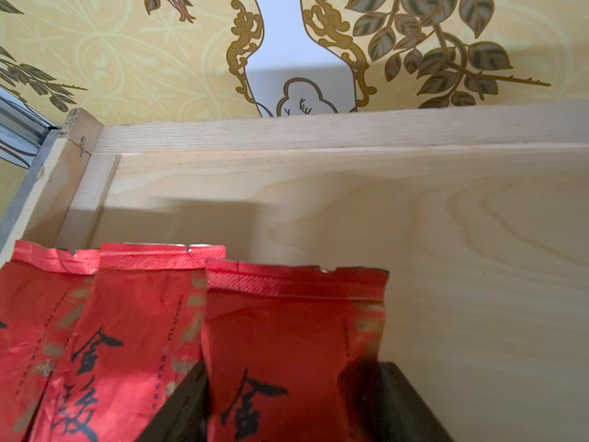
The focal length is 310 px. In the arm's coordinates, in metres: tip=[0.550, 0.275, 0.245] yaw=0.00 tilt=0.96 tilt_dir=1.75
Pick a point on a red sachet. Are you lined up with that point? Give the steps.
Red sachet: pixel (14, 341)
Where the gripper would land if lowered straight down: (291, 378)
Error right in the image ≈ -0.107 m
Error up in the image ≈ 0.010 m
Image right, in the arm's axes = (cos(yaw), sin(yaw)) = (cos(0.00), sin(0.00)) = (1.000, 0.000)
Image up, in the arm's axes = (-sin(yaw), cos(yaw)) = (0.000, 1.000)
Move = error right * image right + error up * image up = -0.107 * (1.000, 0.000) + 0.010 * (0.000, 1.000) = (-0.107, 0.010) m
Goal = tip + move = (0.550, 0.275) + (-0.107, 0.010) = (0.443, 0.285) m
Distance to move = sqrt((-0.107)^2 + 0.010^2) = 0.107 m
Lined up (within 0.02 m)? 0.107 >= 0.02, so no
